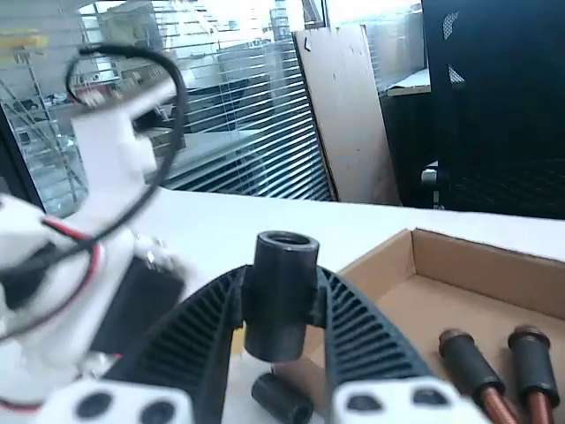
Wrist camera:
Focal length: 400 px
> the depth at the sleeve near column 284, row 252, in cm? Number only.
11.5
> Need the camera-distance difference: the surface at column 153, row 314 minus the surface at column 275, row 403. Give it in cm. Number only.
-5.2
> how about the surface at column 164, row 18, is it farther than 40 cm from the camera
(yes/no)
Yes.
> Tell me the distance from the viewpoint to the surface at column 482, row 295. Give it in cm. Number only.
29.1
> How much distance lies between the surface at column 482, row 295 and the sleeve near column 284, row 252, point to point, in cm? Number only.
23.1
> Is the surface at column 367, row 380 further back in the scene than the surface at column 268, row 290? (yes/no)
No.
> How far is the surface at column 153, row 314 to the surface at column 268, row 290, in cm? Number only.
7.5
